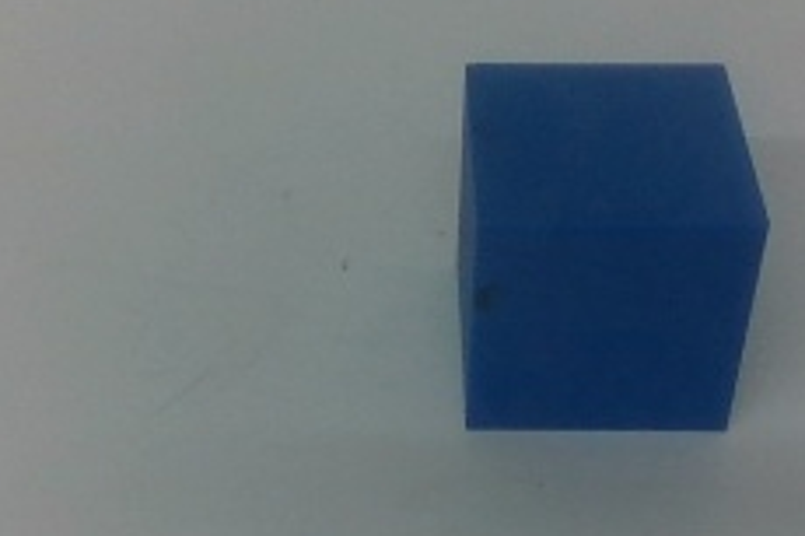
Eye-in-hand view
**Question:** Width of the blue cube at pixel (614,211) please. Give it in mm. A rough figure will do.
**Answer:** The width of the blue cube at pixel (614,211) is 49 mm.

